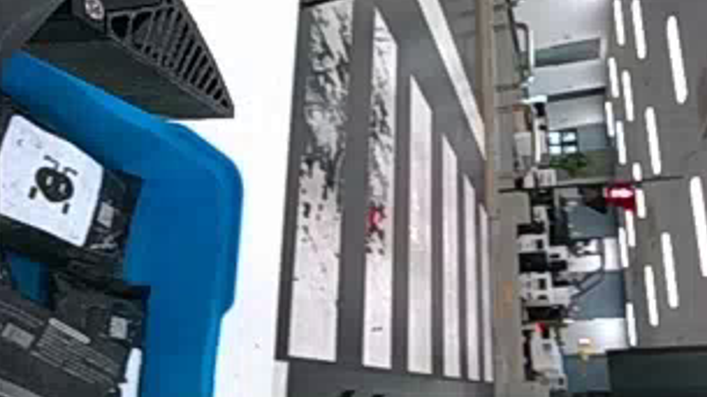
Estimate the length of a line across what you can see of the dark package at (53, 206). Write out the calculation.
Physical span ~ 7.0 cm
Opposite edges: (41, 257), (70, 145)
Apparent span = sqrt((70 - 41)**2 + (257 - 145)**2) = 116 px
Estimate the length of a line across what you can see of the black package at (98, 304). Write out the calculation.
Physical span ~ 3.6 cm
Opposite edges: (93, 334), (102, 281)
Apparent span = sqrt((102 - 93)**2 + (334 - 281)**2) = 54 px
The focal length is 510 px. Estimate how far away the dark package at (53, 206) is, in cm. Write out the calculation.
Distance from the camera = focal length * physical span / apparent span = 510 * 7.0 / 116 = 30.8 cm
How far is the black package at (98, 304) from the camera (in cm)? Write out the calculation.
Distance from the camera = focal length * physical span / apparent span = 510 * 3.6 / 54 = 34.0 cm
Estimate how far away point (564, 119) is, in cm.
702.7
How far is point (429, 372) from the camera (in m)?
3.69
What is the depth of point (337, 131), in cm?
251.2
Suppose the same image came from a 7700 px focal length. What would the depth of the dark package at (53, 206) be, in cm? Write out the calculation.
Distance from the camera = focal length * physical span / apparent span = 7700 * 7.0 / 116 = 464.7 cm
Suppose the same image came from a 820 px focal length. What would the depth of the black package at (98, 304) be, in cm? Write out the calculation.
Distance from the camera = focal length * physical span / apparent span = 820 * 3.6 / 54 = 54.7 cm
